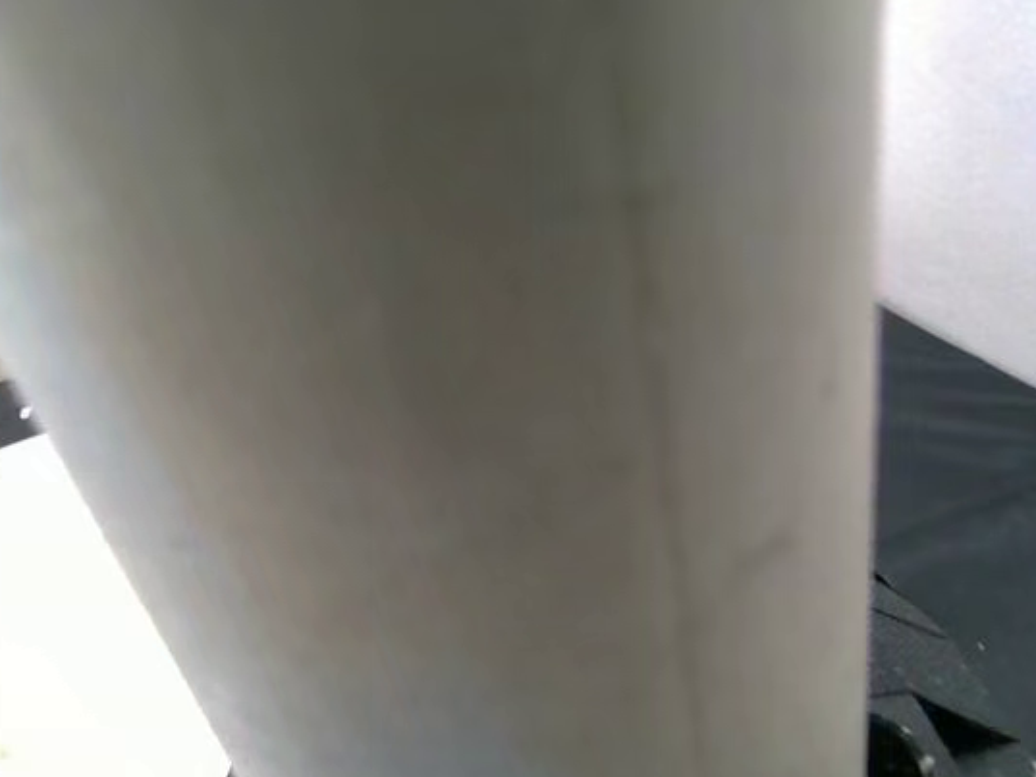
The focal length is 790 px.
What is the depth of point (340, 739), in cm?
5.6
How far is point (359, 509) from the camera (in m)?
0.05
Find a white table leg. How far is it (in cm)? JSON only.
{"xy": [440, 454], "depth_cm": 4.6}
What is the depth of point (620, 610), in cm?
5.1
